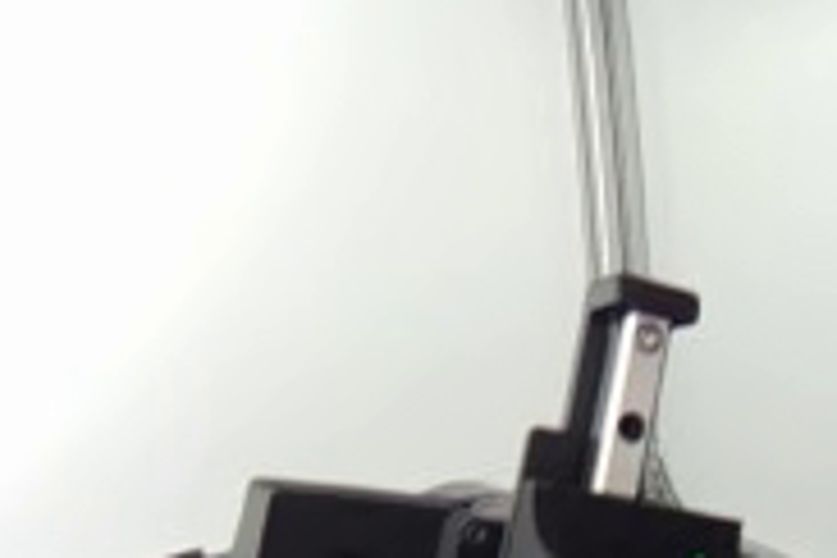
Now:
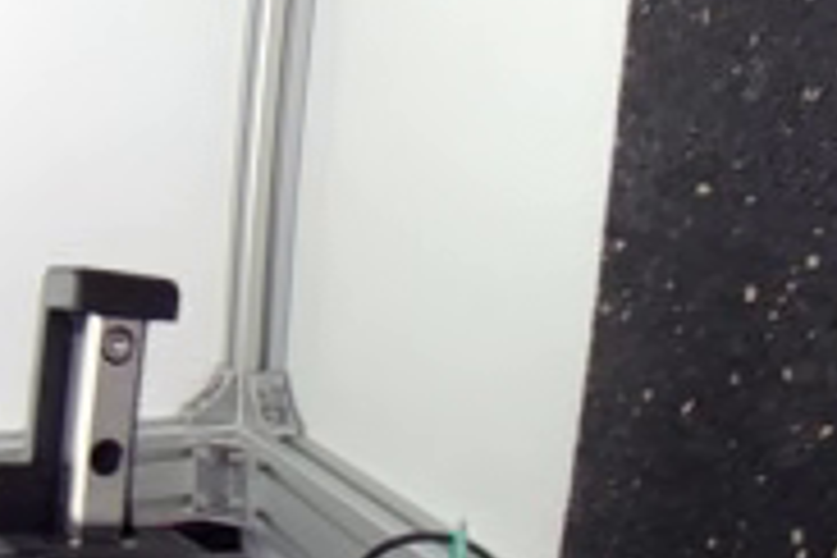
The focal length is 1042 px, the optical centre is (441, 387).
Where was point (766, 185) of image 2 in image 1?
out of view
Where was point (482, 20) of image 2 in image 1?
[799, 97]
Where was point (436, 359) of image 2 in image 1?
[804, 418]
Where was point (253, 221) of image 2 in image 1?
hidden
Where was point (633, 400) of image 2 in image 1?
out of view
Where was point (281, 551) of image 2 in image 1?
out of view
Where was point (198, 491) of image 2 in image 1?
out of view
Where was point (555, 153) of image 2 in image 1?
out of view
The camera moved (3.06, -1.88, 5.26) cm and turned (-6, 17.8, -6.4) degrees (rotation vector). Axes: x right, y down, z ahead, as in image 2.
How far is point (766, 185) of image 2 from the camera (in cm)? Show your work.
In image 1: out of view, so can't triangulate
Estimated depth ≈ 42.4 cm
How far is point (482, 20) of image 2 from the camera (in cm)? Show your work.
In image 1: (799, 97)
Lens distortion: too large to triangulate
Estimated depth ≈ 59.2 cm
